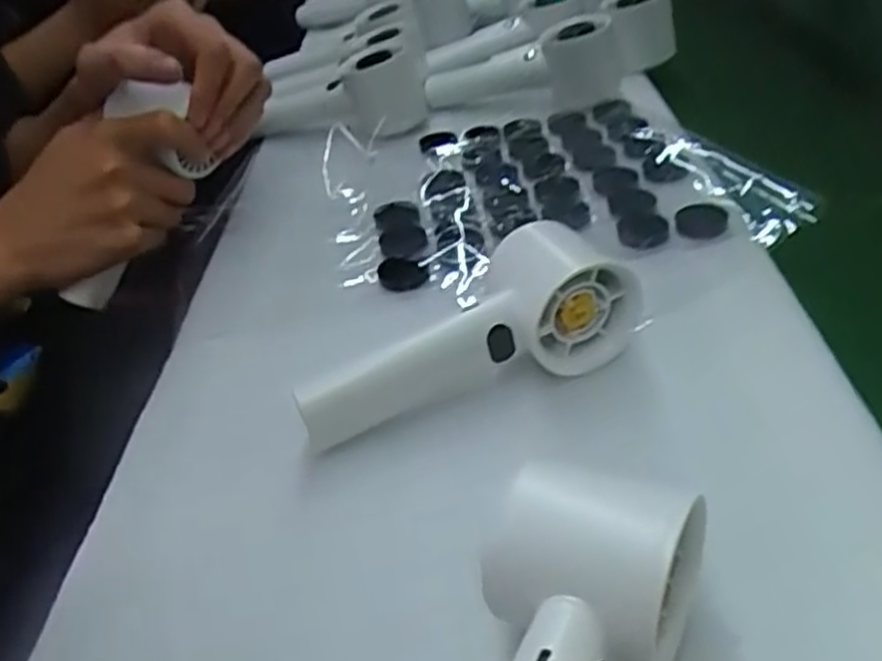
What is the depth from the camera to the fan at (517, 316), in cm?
35.6
